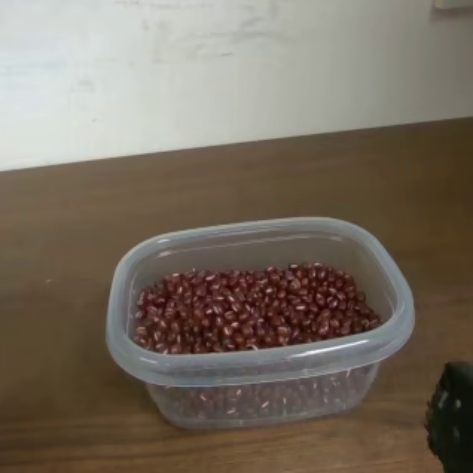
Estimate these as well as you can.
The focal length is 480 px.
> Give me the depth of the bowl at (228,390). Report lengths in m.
0.242 metres
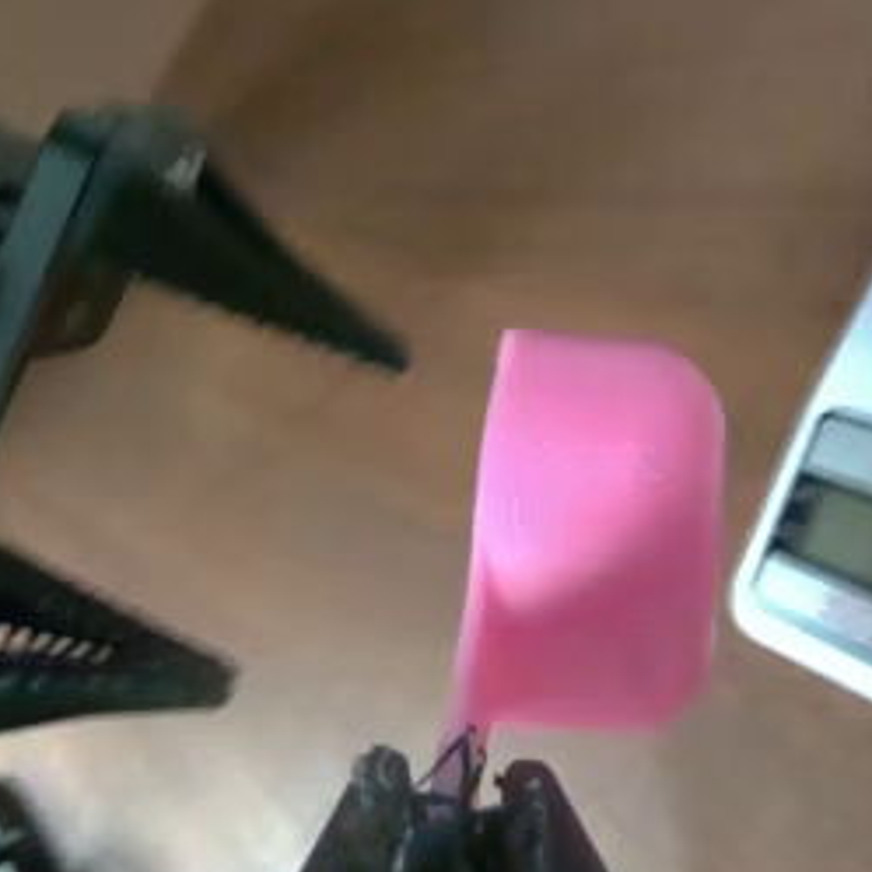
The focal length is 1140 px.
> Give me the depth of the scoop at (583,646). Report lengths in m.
0.106 metres
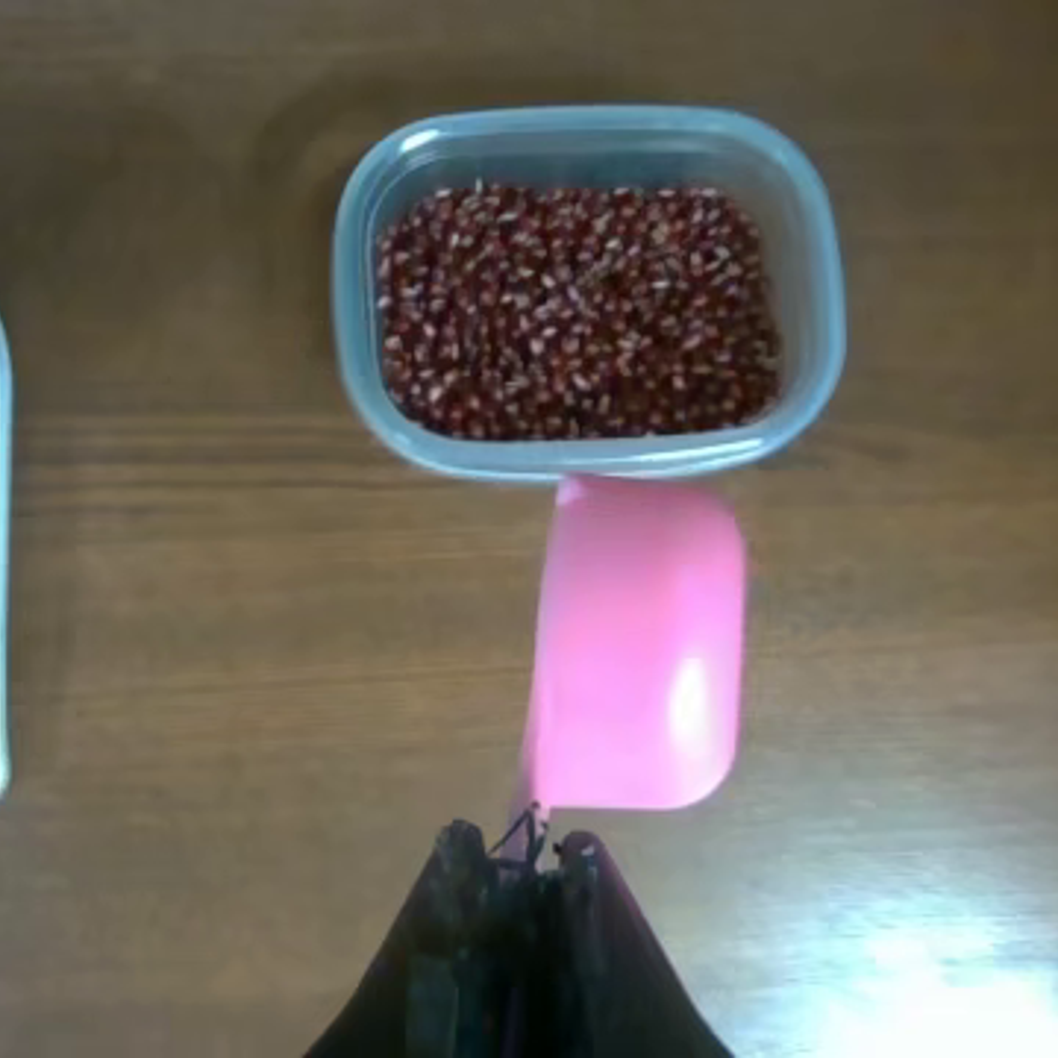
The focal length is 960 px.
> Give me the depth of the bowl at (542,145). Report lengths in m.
0.313 metres
